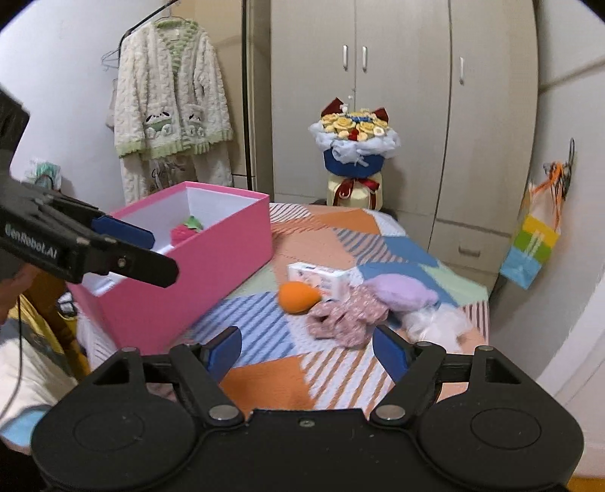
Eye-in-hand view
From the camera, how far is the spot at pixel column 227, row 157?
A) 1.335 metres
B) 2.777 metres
A)

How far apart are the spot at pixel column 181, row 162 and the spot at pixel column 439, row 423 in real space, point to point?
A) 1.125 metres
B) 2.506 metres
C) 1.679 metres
C)

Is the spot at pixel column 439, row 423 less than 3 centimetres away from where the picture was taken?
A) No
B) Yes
A)

